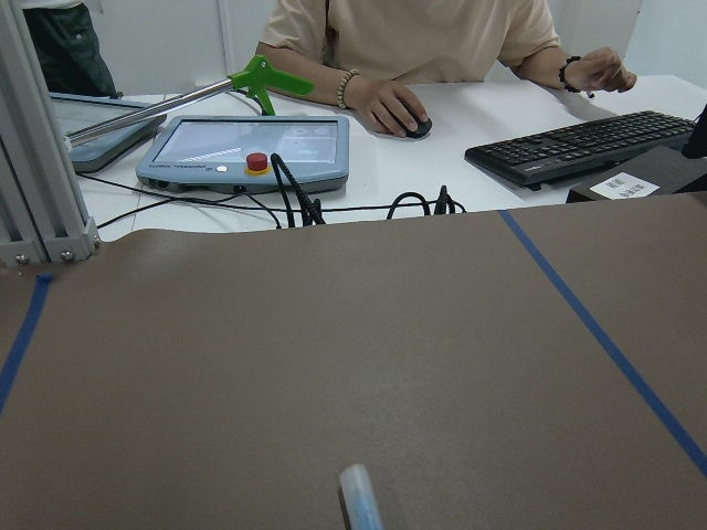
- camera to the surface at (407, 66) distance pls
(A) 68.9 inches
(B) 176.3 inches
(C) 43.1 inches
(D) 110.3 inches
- C
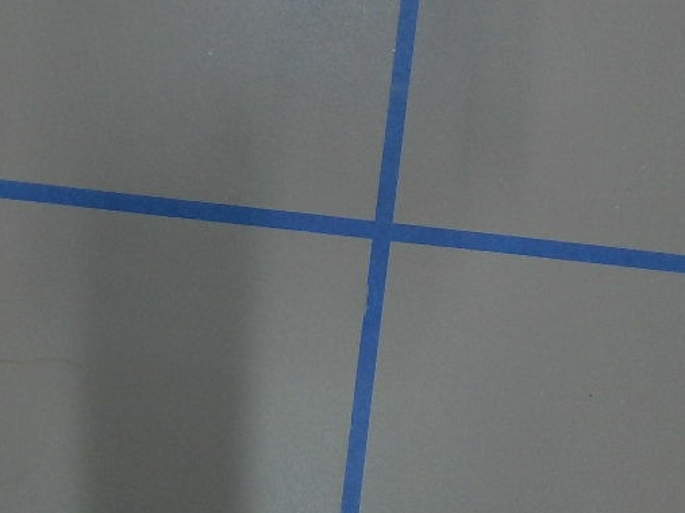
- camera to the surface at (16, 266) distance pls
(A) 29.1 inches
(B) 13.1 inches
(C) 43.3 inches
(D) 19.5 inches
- B
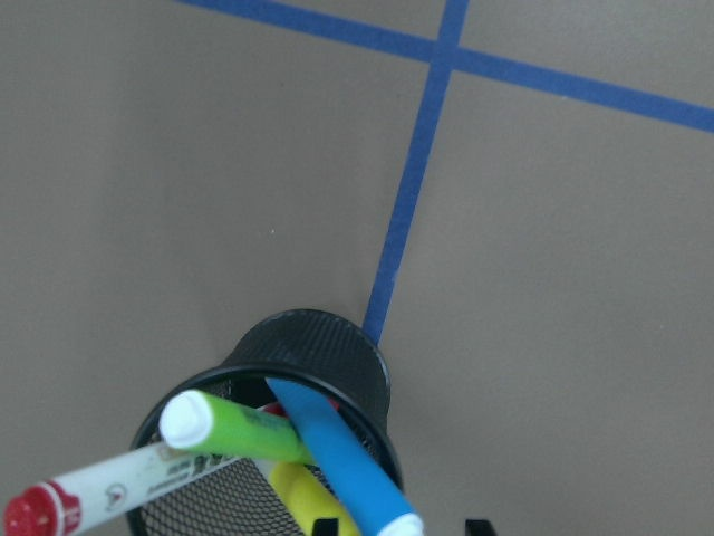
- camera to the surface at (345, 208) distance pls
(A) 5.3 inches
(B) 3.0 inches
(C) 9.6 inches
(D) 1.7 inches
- C
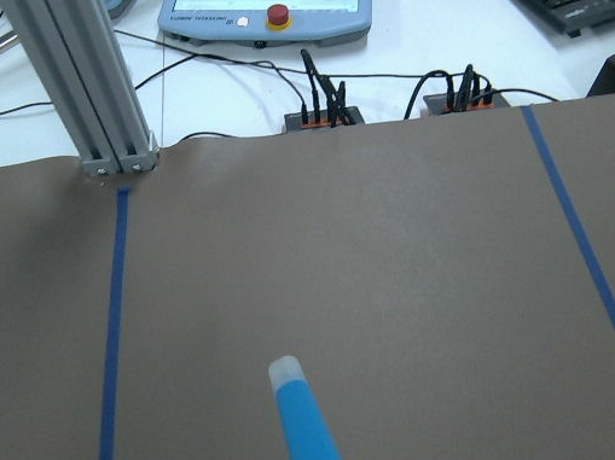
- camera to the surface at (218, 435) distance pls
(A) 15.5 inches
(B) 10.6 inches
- A
